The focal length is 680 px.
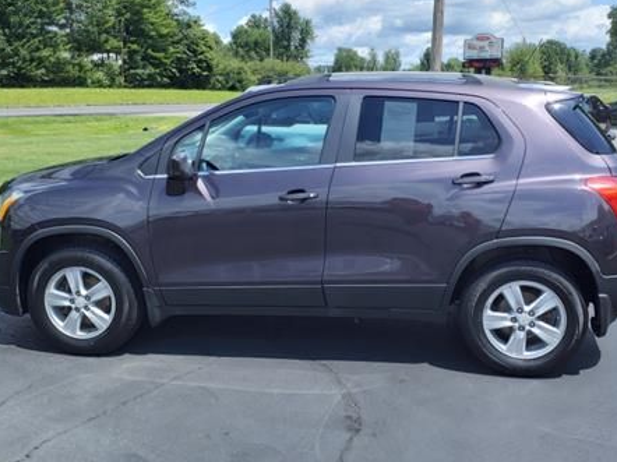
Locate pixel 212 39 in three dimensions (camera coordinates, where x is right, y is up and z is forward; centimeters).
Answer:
(-1014, 2029, 7142)

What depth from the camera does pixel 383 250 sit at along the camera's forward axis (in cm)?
401

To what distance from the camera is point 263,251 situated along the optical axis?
4.12 metres

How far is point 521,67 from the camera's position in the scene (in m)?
47.0

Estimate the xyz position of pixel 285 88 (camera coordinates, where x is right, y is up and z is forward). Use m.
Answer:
(-0.14, 0.89, 4.22)

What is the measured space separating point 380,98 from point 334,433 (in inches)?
76.8

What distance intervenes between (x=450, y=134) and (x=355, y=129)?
22.2 inches

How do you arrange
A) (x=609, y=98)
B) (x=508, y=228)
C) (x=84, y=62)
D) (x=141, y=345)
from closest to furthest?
(x=508, y=228) < (x=141, y=345) < (x=609, y=98) < (x=84, y=62)

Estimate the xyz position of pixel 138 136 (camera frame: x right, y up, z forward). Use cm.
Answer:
(-523, 293, 2093)

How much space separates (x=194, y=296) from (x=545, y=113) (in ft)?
7.88

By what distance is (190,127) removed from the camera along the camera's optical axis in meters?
4.24

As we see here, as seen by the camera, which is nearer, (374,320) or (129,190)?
(129,190)

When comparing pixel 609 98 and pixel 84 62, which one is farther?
pixel 84 62

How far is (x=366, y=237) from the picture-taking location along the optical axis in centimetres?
400

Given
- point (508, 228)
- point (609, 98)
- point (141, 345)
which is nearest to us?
point (508, 228)

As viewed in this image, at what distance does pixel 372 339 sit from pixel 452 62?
233 ft

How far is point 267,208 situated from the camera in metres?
4.06

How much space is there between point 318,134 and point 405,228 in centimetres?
78

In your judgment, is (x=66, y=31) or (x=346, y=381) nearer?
(x=346, y=381)

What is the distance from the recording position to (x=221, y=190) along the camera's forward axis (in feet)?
13.6

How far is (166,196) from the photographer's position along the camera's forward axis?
13.8ft

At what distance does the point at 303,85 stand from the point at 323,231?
931 millimetres

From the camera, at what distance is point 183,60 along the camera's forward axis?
66.1 m
